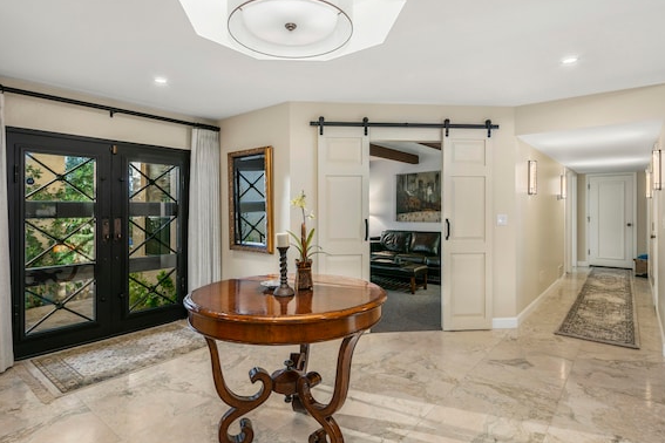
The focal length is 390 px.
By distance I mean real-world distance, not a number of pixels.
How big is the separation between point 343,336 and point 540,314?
12.3ft

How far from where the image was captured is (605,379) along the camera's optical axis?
9.41ft

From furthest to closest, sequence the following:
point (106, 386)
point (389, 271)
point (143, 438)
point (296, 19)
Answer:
point (389, 271) > point (106, 386) > point (143, 438) > point (296, 19)

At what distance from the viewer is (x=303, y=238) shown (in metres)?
2.24

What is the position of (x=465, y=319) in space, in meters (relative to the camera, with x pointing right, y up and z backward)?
(1.37, -1.02, -4.03)

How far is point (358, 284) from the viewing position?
2.34 meters

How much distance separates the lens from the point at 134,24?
231 cm

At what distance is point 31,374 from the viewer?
291 centimetres

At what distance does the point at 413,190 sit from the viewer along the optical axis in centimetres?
757

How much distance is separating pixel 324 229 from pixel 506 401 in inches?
83.1

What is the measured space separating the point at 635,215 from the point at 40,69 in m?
9.52

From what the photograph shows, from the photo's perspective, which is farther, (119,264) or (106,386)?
(119,264)

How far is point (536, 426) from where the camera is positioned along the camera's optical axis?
224 cm

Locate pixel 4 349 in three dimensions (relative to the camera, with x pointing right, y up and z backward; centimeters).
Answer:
(-255, -100, -293)

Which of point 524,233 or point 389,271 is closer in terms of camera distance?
point 524,233

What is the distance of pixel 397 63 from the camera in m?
2.93

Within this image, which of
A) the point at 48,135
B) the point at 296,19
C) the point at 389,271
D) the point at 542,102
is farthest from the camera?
the point at 389,271

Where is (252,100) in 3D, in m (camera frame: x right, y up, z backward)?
(-0.80, 1.21, -3.84)

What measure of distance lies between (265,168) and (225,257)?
4.08 ft

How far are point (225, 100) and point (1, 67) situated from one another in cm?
174

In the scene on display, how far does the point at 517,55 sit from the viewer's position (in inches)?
110

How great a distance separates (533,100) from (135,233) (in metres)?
4.22

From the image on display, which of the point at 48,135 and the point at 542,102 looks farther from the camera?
the point at 542,102
